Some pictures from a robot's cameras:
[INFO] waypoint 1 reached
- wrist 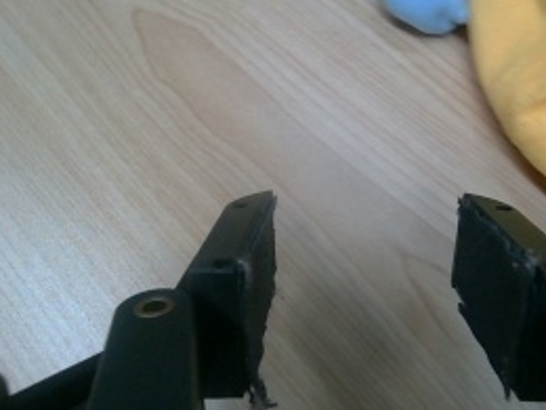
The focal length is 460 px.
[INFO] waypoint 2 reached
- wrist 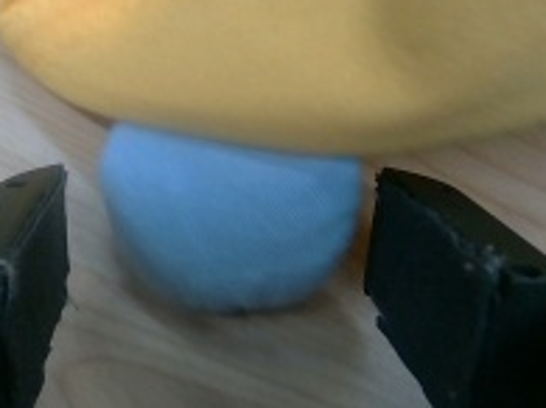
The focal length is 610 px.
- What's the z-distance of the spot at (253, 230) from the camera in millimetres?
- 99 mm.
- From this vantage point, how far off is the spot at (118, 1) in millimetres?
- 111 mm.
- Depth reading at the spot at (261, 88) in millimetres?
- 95 mm.
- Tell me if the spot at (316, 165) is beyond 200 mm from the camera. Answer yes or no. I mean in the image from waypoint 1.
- No.
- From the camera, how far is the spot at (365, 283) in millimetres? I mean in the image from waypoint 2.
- 119 mm.
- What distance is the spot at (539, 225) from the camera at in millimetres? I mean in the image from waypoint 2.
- 135 mm.
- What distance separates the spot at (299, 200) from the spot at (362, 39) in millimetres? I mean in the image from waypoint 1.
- 66 mm.
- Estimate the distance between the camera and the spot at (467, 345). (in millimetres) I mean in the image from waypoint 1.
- 113 mm.
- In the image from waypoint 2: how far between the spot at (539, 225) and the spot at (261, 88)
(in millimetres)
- 71 mm.
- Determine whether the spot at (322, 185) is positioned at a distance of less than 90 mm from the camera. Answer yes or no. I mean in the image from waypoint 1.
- No.
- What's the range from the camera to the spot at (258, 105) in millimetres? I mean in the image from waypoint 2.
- 95 mm.
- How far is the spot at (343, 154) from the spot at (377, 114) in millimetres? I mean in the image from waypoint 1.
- 19 mm.
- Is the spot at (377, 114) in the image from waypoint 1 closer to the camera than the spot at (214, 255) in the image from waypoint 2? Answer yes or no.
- No.
